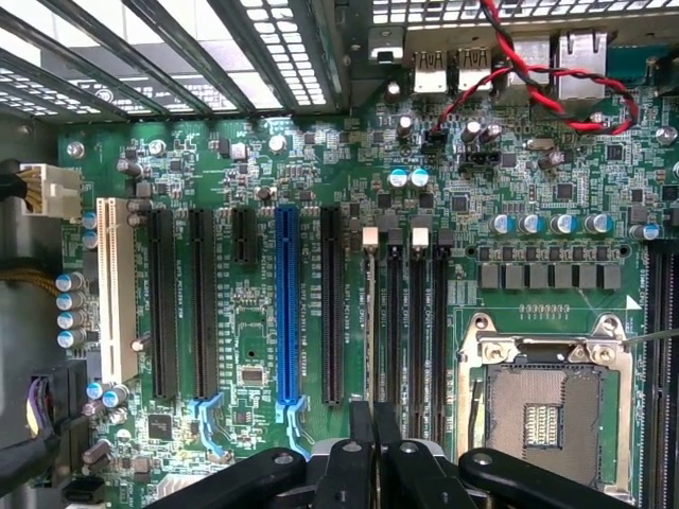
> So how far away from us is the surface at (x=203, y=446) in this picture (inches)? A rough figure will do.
8 in.
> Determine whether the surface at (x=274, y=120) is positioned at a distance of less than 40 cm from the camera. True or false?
True.
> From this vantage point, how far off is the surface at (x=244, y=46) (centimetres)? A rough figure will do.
12 cm.
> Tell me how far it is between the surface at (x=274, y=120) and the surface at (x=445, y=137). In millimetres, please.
78 mm.
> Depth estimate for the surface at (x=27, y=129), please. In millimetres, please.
192 mm.
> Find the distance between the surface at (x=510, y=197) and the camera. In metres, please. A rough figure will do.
0.19 m.
